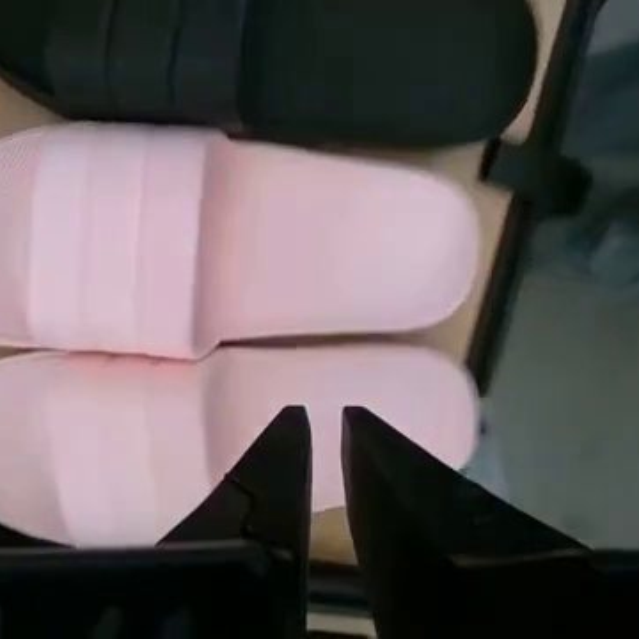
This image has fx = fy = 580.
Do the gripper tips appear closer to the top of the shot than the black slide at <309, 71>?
no

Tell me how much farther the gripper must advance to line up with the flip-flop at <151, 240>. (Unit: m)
0.142m

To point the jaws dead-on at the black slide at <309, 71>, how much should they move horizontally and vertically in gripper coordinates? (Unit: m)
0.005m to the right; 0.074m up

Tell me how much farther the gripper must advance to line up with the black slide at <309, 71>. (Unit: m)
0.170m

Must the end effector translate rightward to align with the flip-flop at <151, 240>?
no

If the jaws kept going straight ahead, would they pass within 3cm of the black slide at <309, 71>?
no

